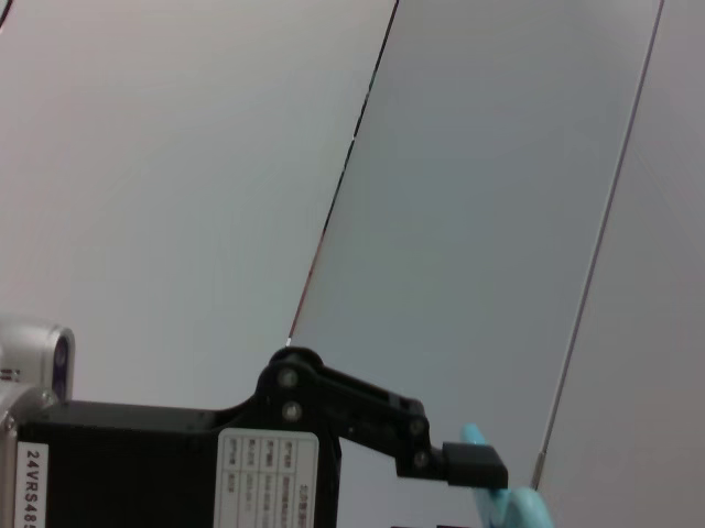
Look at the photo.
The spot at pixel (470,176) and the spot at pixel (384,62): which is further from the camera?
spot at pixel (384,62)
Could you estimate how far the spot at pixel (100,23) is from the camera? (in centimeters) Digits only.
67
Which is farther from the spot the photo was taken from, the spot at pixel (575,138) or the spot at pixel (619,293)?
spot at pixel (575,138)
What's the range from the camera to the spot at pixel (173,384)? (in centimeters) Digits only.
75
